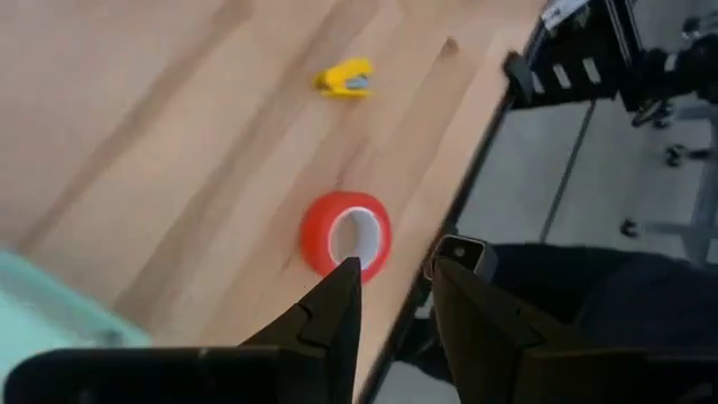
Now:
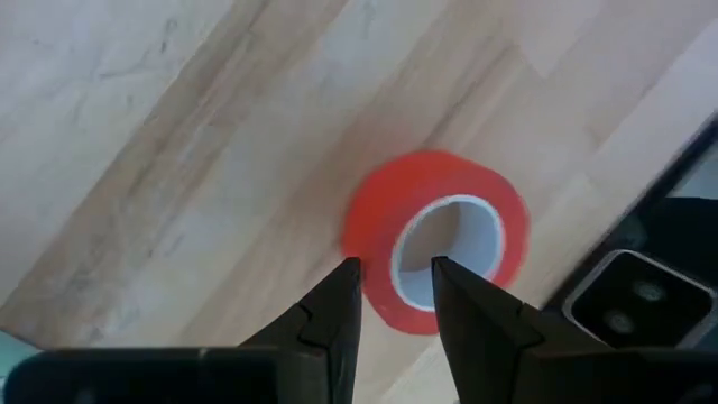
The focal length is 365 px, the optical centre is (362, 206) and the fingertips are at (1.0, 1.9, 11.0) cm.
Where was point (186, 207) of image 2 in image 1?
[218, 233]
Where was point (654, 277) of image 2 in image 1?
[462, 244]
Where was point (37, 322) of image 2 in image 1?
[137, 307]
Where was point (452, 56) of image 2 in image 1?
[338, 146]
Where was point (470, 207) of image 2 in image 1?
[362, 213]
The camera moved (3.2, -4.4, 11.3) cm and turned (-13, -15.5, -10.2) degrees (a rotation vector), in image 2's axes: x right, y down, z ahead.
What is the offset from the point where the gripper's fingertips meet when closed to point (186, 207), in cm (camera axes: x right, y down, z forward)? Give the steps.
Same point in image 1: (218, 233)
Lens distortion: small
Corrected for the turn = (218, 233) rotated by (13, 15.5, 10.2) degrees = (327, 134)
Parallax in x = 327 - 186 = 141 px
Pixels from centre = 327 - 362 = -35 px
Depth = (focal length * move right - pixels from centre * move ahead) / parallax = (365 * 3.2 - (-35) * 11.3) / 141 = (1168 - (-395.5)) / 141 = 1563.5 / 141 = 11.1 cm
Right of the camera = (x - centre x) * depth / focal length = (186 - 362) * 11.1 / 365 = -5.4 cm
Down from the camera = (y - centre y) * depth / focal length = (207 - 206) * 11.1 / 365 = 0.0 cm
From the fingertips = (right, down, depth) - fingertips = (-5.4, 0.0, 11.1) - (1.0, 1.9, 11.0) = (-6.4, -1.9, 0.1) cm
Between the fingers? no
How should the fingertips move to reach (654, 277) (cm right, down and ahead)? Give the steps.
Same point in image 1: (462, 244)
Lens distortion: small
Corrected for the turn = (462, 244) rotated by (13, 15.5, 10.2) degrees = (577, 189)
Parallax in y = 189 - 277 = -88 px
Pixels from centre = 189 - 206 = -17 px
Depth = (focal length * move down - pixels from centre * move ahead) / parallax = (365 * (-4.4) - (-17) * 11.3) / (-88) = (-1606 - (-192.1)) / (-88) = -1413.9 / (-88) = 16.1 cm
Right of the camera ≈ 13.1 cm
Down from the camera ≈ 3.2 cm
From the fingertips = (right, down, depth) - fingertips = (13.1, 3.2, 16.1) - (1.0, 1.9, 11.0) = (12.1, 1.3, 5.1) cm
Between the fingers? no
